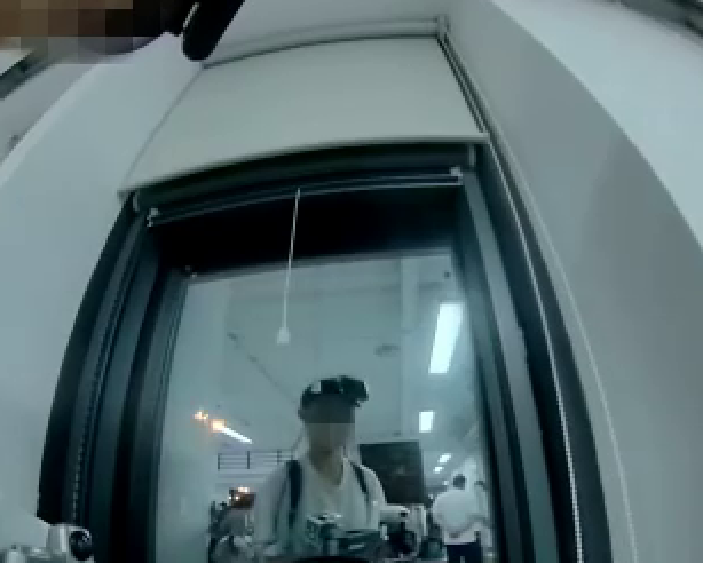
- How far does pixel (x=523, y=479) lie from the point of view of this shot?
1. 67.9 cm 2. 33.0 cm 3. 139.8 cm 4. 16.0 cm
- 2
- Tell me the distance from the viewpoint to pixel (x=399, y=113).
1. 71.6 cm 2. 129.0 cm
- 1
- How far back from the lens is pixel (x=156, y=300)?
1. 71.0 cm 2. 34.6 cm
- 1
